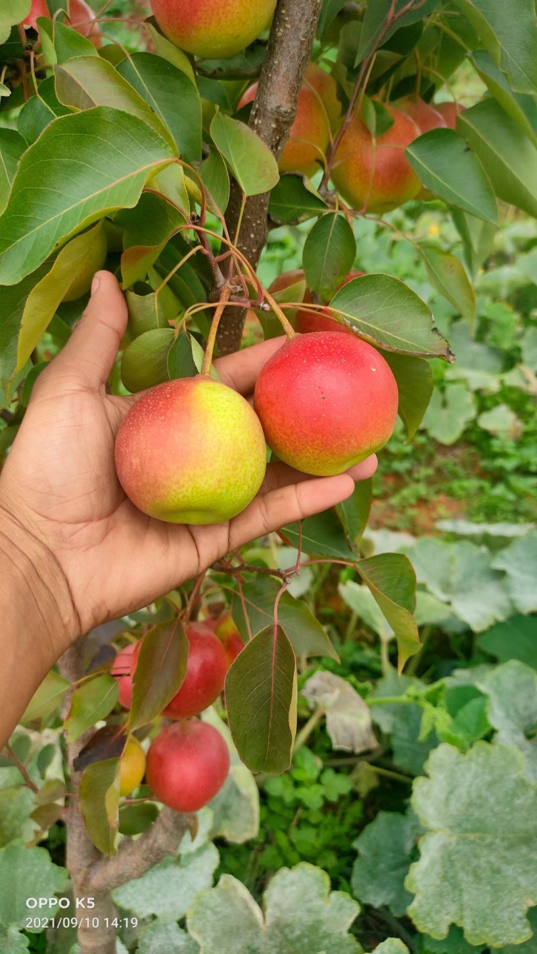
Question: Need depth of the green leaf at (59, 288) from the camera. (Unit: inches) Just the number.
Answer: 18.4

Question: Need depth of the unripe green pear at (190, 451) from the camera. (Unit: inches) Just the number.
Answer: 18.2

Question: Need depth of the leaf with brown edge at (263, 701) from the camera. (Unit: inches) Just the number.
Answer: 20.6

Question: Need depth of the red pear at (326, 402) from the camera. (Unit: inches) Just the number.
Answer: 18.9

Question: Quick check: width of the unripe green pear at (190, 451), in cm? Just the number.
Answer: 6.5

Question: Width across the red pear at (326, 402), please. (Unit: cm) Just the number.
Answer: 6.3

